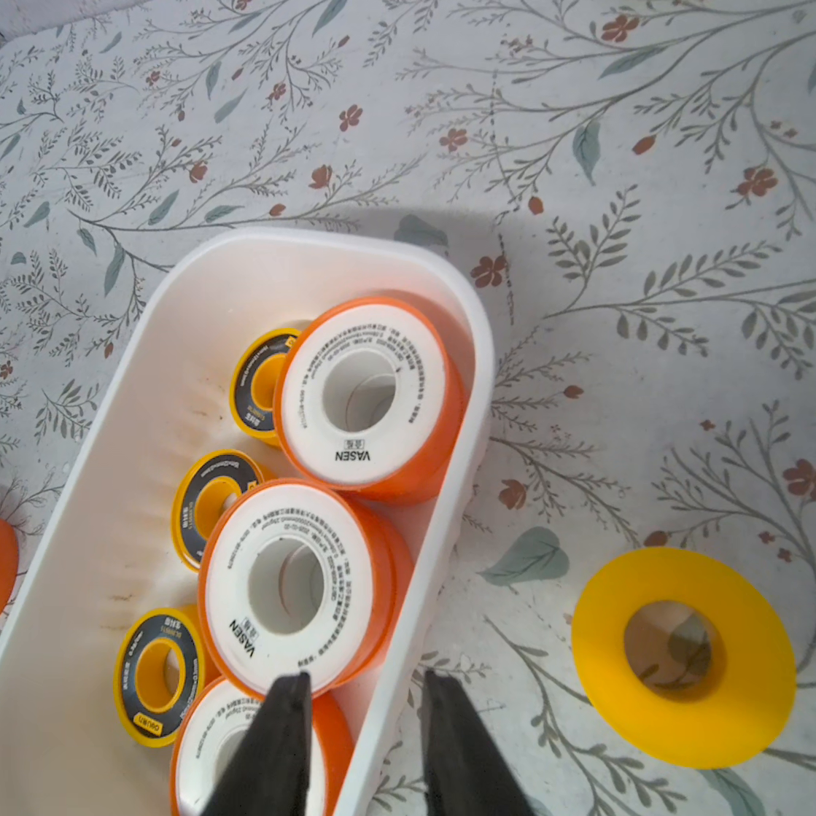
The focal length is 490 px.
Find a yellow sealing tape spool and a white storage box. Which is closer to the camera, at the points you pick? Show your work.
Yellow sealing tape spool: at (712, 724), depth ≈ 14.1 cm
White storage box: at (71, 785), depth ≈ 20.5 cm
Depths: 14.1 < 20.5
Answer: yellow sealing tape spool
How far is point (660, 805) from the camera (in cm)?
16.0
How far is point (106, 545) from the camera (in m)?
0.226
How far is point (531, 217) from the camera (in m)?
0.235
